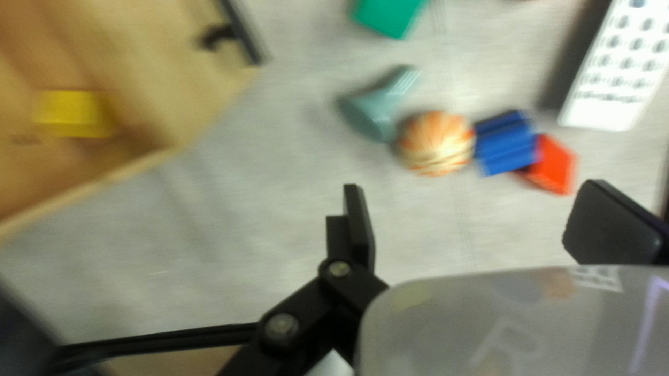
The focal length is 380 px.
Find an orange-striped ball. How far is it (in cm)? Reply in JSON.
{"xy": [436, 142], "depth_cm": 28.3}
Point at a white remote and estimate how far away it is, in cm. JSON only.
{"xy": [622, 66], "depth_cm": 25.1}
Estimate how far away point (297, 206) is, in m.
0.38
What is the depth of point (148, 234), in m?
0.43
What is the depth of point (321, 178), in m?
0.36
